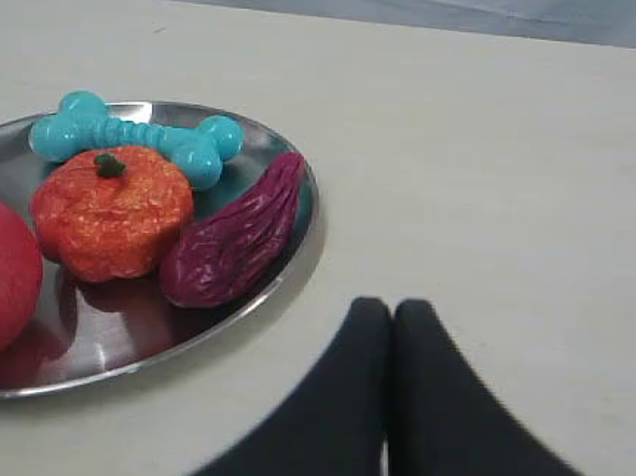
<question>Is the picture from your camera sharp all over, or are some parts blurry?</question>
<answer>It is somewhat soft overall, and the dark gripper tips in the foreground are blurry.</answer>
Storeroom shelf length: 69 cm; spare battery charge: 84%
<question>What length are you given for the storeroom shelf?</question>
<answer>The storeroom shelf is 69 cm long.</answer>
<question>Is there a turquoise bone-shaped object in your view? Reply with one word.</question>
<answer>Yes</answer>
<question>Side of the plate at pixel (x=275, y=266) with respect to the end effector: left or right?</question>
<answer>Left</answer>
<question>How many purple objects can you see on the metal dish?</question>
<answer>Just one</answer>
